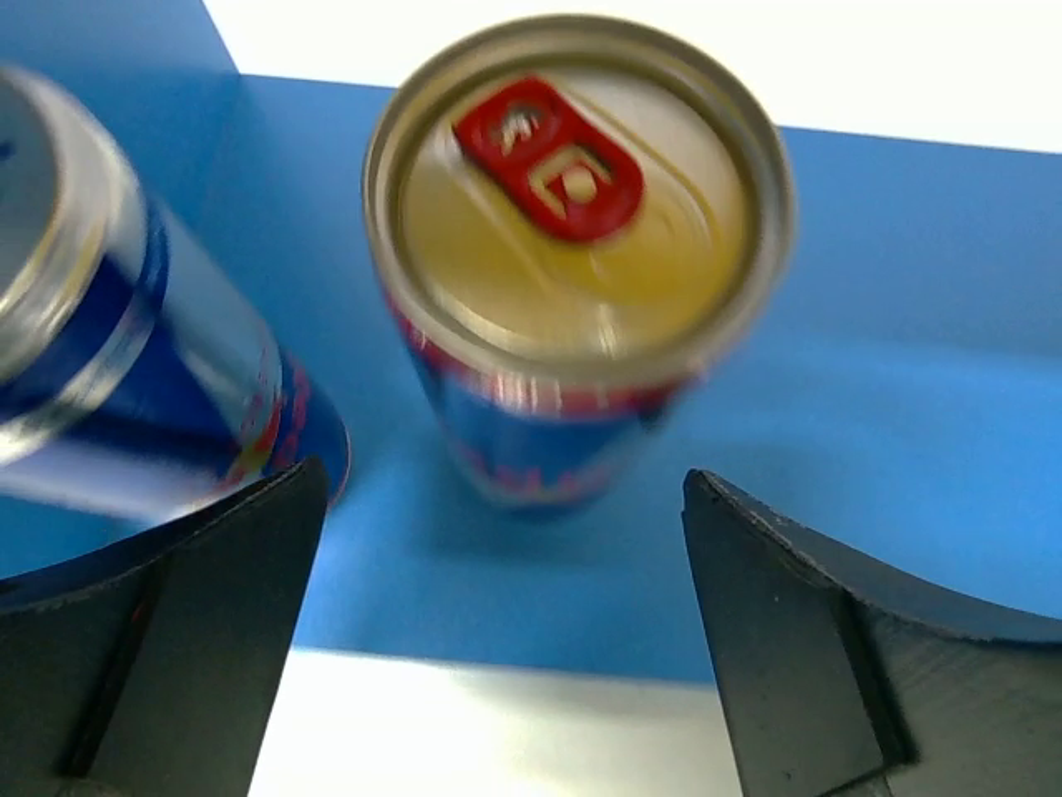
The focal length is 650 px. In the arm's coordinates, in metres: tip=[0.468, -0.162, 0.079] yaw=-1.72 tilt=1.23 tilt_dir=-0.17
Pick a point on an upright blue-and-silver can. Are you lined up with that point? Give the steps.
Upright blue-and-silver can: at (573, 249)
Spot straight below the gripper: (502, 479)
Offset right in the picture ≈ 0.006 m
Offset up in the picture ≈ 0.008 m
Picture right, in the arm's axes = (cos(yaw), sin(yaw)) = (cos(-1.72), sin(-1.72)) = (-0.149, -0.989)
Picture up, in the arm's axes = (-sin(yaw), cos(yaw)) = (0.989, -0.149)
Move = offset right × picture right + offset up × picture up = 0.006 × (-0.149, -0.989) + 0.008 × (0.989, -0.149) = (0.007, -0.007) m
Target = tip + move = (0.468, -0.162) + (0.007, -0.007) = (0.475, -0.169) m
Distance to move = √(0.007² + (-0.007)²) = 0.010 m
Lined up (within 0.02 m)? 0.010 < 0.02, so yes
